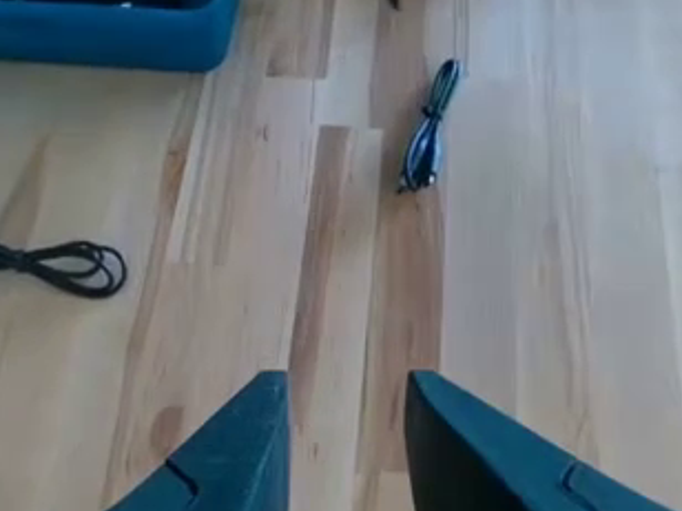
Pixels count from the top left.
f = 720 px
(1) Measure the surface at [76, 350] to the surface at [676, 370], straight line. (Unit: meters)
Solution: 0.358 meters
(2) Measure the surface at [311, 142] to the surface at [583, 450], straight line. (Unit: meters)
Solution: 0.262 meters
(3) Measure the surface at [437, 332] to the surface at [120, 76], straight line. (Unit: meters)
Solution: 0.304 meters
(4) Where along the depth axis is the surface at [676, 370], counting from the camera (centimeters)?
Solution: 42.6 centimeters
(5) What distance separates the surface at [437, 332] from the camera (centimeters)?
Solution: 43.7 centimeters
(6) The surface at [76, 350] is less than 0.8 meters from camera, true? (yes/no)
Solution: yes
